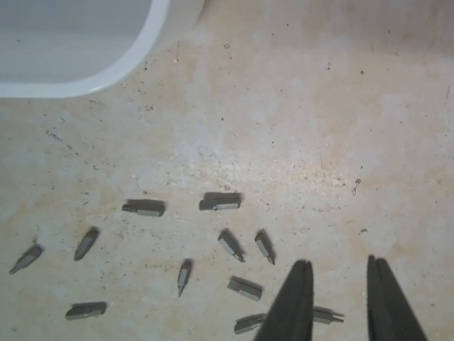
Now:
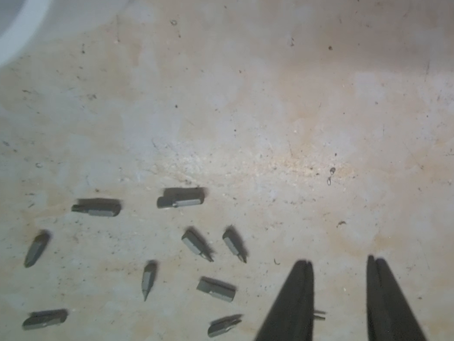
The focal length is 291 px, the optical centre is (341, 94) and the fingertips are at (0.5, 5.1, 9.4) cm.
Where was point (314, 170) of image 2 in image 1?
[341, 181]
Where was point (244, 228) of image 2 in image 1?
[274, 232]
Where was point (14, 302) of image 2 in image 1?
[59, 293]
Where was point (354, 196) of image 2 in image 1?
[376, 206]
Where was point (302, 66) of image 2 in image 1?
[336, 88]
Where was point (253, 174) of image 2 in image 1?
[286, 182]
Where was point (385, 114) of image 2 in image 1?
[408, 132]
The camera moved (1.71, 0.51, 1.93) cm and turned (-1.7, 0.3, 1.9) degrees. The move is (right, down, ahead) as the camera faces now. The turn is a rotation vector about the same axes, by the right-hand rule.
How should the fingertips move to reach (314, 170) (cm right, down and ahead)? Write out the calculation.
Match in image 1: (341, 181)
Lens distortion: small
With the camera's turn undone = (341, 181) rotated by (1.7, -0.3, -1.9) degrees = (342, 172)
Disparity in x = 342 - 314 = 28 px
Pixels from centre = 342 - 341 = 1 px
Depth = (focal length × move right - pixels from centre × move ahead) / disparity = (291 × 1.71 - 1 × 1.93) / 28 = (497.61 - 1.93) / 28 = 495.68 / 28 = 17.7 cm
Right of the camera ≈ -1.7 cm
Down from the camera ≈ 4.3 cm
Offset = (right, down, depth) - fingertips = (-1.7, 4.3, 17.7) - (0.5, 5.1, 9.4) = (-2.2, -0.8, 8.3) cm
Is that point where the fingertips would close? no
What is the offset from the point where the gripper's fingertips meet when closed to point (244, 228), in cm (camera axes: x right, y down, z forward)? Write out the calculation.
Match in image 1: (274, 232)
Lens distortion: small
With the camera's turn undone = (274, 232) rotated by (1.7, -0.3, -1.9) degrees = (278, 224)
Disparity in x = 278 - 244 = 34 px
Pixels from centre = 278 - 341 = -63 px
Depth = (focal length × move right - pixels from centre × move ahead) / disparity = (291 × 1.71 - (-63) × 1.93) / 34 = (497.61 - (-121.59)) / 34 = 619.2 / 34 = 18.2 cm
Right of the camera ≈ -6.1 cm
Down from the camera ≈ 7.8 cm
Offset = (right, down, depth) - fingertips = (-6.1, 7.8, 18.2) - (0.5, 5.1, 9.4) = (-6.6, 2.7, 8.8) cm
Is that point where the fingertips would close? no
